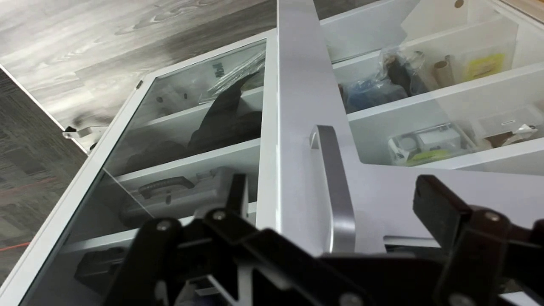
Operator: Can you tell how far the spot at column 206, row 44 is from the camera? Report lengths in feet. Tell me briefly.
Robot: About 4.4ft from the camera.
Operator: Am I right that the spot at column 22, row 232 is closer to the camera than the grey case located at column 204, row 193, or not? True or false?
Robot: False.
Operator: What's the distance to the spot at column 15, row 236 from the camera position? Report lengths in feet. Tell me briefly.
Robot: The spot at column 15, row 236 sits about 7.8ft away.
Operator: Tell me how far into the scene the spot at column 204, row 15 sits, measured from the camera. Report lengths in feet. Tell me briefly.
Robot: It's about 4.1ft away.
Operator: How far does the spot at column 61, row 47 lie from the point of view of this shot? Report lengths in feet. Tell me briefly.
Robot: Estimated at 4.4ft.
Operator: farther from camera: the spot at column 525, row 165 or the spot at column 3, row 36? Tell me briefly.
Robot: The spot at column 3, row 36 is farther.
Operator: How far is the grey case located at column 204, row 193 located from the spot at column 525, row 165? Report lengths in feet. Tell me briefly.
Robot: Looks like 2.1ft.
